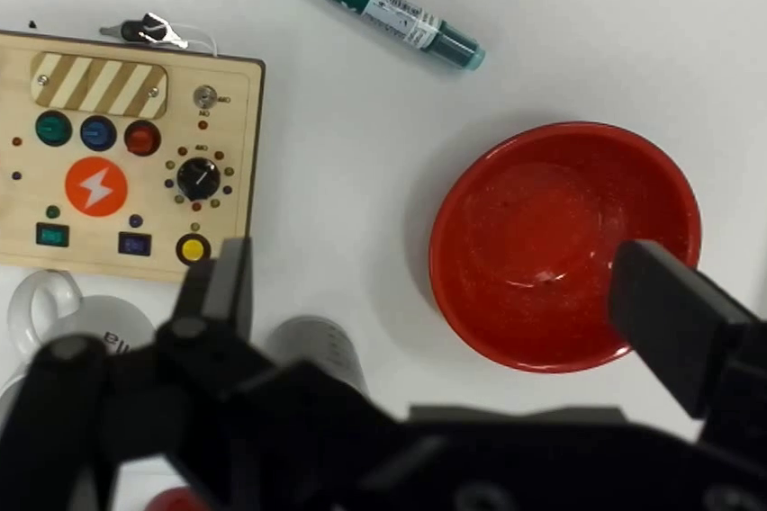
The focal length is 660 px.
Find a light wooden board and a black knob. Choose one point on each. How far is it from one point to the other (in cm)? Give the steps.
Light wooden board: at (21, 199), depth ≈ 42.2 cm
Black knob: at (197, 176), depth ≈ 40.6 cm
Offset in the image plane ≈ 11.6 cm
Depth offset = 42.2 − 40.6 = 1.6 cm
Distance = √(offset in the image plane² + depth offset²) = √(11.6² + 1.6²) = 11.7 cm
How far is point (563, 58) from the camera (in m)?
0.419
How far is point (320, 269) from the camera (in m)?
0.461
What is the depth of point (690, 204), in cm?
38.5
